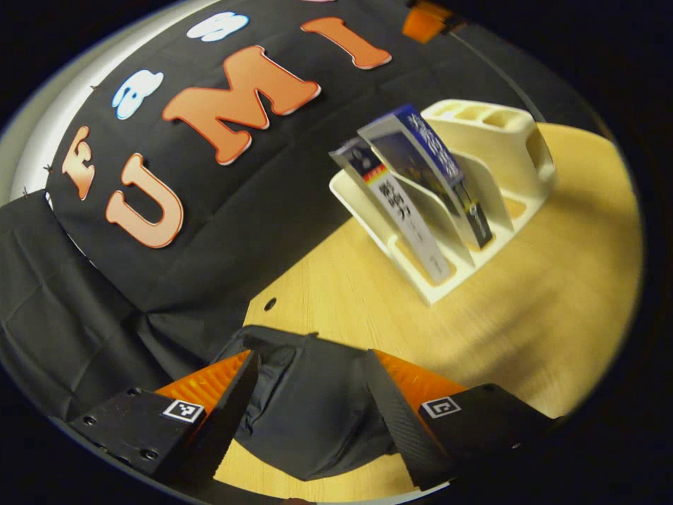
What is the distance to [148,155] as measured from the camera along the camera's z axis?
45.6 cm

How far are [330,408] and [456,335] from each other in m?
0.195

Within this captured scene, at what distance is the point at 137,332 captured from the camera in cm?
65.7

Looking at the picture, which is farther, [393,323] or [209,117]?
[209,117]

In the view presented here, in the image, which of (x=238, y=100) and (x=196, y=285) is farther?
(x=196, y=285)

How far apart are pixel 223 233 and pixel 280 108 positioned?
1.571 ft

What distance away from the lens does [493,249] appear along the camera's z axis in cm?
28.6

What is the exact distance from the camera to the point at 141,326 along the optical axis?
2.272 ft

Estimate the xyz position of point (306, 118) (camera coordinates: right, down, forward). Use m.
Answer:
(-0.069, -0.438, 0.538)

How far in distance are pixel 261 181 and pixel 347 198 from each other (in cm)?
31.8

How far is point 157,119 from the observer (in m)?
0.401

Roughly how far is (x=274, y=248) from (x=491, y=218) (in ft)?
2.094

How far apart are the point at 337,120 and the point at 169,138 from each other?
0.512m

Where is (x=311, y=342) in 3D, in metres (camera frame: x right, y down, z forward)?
(-0.040, 0.175, 0.358)

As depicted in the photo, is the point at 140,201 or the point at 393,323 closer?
the point at 393,323

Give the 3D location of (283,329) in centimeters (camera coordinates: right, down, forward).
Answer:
(-12.7, 21.6, 51.2)

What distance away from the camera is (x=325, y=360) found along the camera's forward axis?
1.016ft

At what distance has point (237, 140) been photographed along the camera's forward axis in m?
0.514

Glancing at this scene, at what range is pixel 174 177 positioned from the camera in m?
0.524

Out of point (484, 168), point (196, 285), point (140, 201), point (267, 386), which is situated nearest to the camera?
point (484, 168)

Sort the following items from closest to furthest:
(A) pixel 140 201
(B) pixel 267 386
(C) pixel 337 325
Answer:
(B) pixel 267 386
(C) pixel 337 325
(A) pixel 140 201

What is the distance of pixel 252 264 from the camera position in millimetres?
749

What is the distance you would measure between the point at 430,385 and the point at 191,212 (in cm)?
75.8
